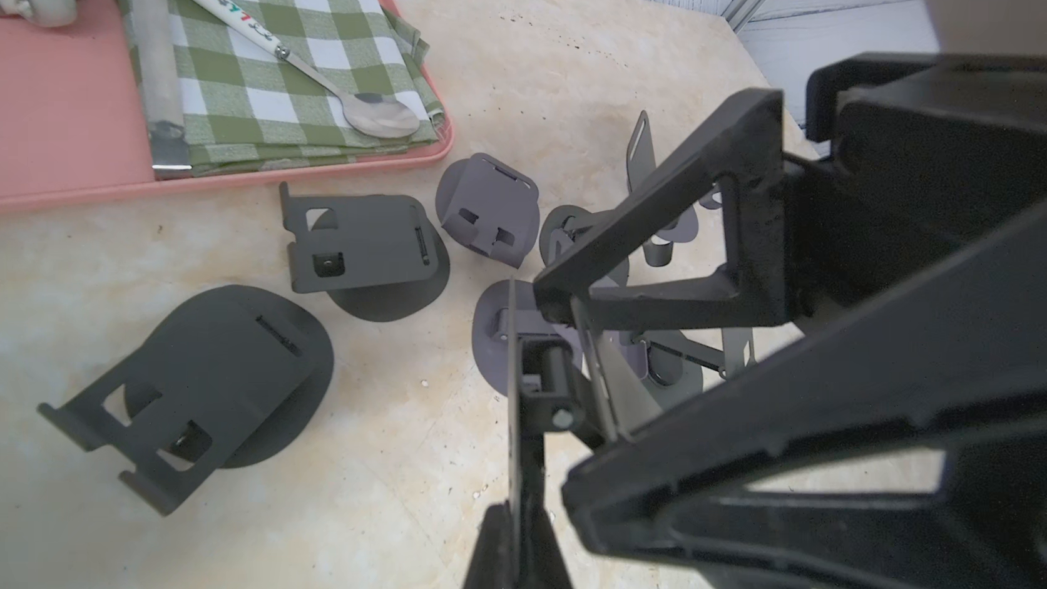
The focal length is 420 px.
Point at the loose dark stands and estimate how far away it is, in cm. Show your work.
Position in the image: (213, 382)
Edge pixels: (153, 330), (249, 465)
Apparent span = √((249 − 153)² + (465 − 330)²) = 166 px
True span ≈ 7.1 cm
Depth = focal length × true span ÷ apparent span = 420 × 7.1 ÷ 166 = 18.0 cm
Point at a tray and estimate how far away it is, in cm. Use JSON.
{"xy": [17, 96], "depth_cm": 21.4}
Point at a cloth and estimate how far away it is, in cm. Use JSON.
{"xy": [278, 76], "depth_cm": 26.9}
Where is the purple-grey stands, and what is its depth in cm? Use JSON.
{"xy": [486, 206], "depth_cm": 29.6}
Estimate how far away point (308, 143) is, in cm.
25.9
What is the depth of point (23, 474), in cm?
16.2
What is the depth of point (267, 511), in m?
0.188
